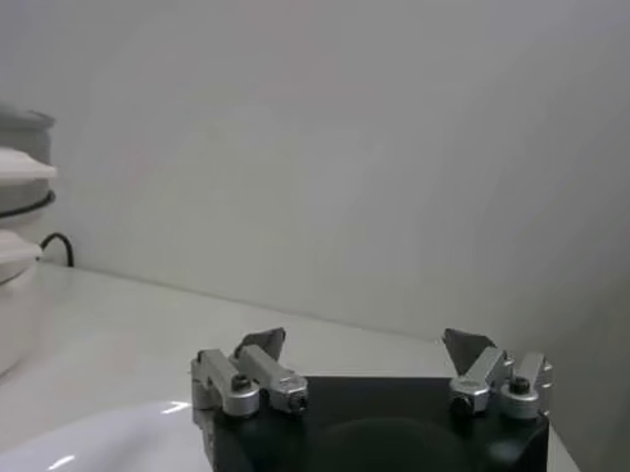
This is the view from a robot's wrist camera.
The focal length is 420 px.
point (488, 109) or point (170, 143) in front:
Point (488, 109)
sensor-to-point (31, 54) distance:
600 millimetres
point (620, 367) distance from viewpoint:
546 millimetres
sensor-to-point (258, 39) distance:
547 millimetres
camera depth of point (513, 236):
535 millimetres
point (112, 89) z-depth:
590 millimetres
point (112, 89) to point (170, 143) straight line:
106 millimetres
